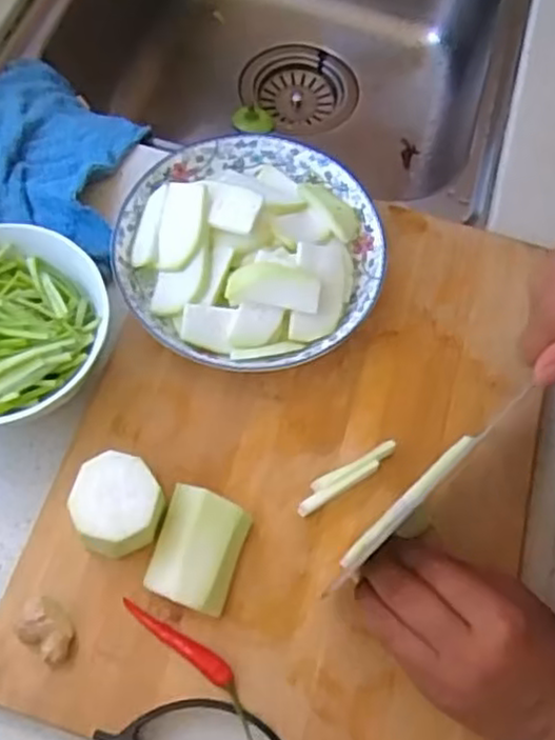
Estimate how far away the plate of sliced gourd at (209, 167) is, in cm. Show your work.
Endpoints: (111, 255), (386, 253)
True size ~ 18.1 cm
Apparent size = sqrt((386 - 111)**2 + (255 - 253)**2) = 275 px
Focal length ~ 740 px
Distance = focal length * true size / apparent size = 740 * 18.1 / 275 = 48.7 cm
